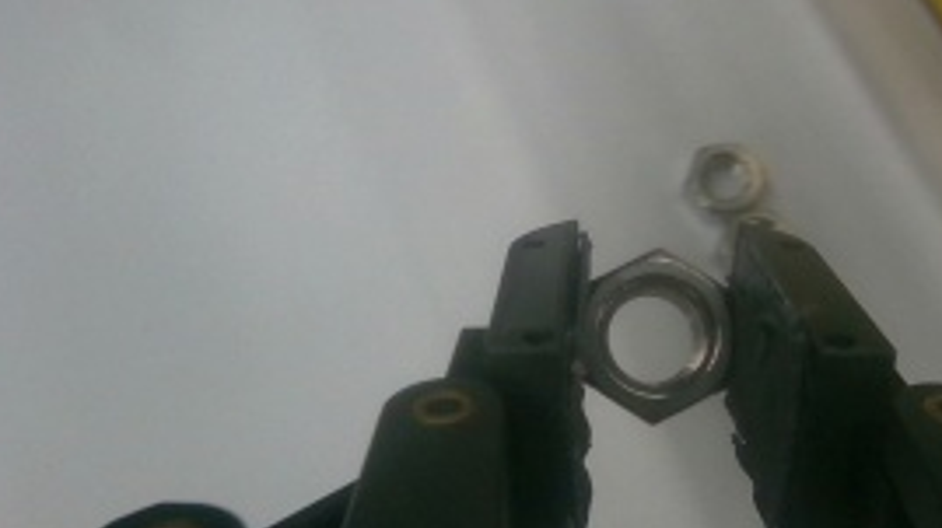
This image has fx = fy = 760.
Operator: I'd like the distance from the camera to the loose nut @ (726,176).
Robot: 227 mm
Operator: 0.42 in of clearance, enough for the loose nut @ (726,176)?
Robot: No
